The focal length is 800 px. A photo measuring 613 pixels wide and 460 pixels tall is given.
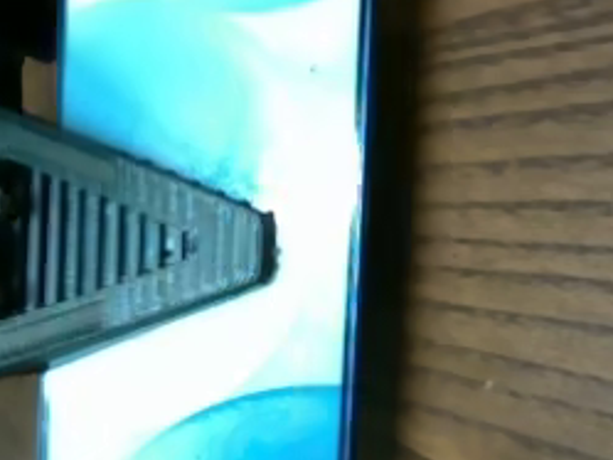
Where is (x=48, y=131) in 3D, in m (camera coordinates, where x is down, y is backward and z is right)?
(-0.022, -0.176, -0.058)

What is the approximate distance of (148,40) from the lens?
0.186 meters

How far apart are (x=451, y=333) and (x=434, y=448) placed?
2.5 centimetres

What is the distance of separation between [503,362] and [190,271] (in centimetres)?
6.6

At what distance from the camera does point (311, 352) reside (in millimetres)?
162

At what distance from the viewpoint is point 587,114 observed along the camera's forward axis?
0.155 m

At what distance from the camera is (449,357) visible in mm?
171

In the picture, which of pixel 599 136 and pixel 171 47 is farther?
pixel 171 47

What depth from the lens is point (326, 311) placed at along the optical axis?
0.532ft

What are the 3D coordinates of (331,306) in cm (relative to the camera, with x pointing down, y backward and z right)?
(1.5, -16.2, 0.5)

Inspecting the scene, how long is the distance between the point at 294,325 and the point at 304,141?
38mm

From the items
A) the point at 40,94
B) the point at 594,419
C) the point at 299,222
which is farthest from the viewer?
the point at 40,94

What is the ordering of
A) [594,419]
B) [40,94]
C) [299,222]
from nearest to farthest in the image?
[594,419]
[299,222]
[40,94]

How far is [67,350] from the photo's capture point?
0.177 m

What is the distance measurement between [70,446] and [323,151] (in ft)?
0.298

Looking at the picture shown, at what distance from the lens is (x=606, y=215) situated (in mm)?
150

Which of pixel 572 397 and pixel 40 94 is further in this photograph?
pixel 40 94

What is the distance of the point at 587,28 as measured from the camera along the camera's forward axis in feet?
0.517

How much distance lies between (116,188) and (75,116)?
0.094 feet

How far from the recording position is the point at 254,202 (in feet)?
0.568

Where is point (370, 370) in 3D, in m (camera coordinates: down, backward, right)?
(0.033, -0.186, 0.014)

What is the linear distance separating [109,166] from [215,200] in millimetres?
25

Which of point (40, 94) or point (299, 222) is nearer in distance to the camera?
point (299, 222)
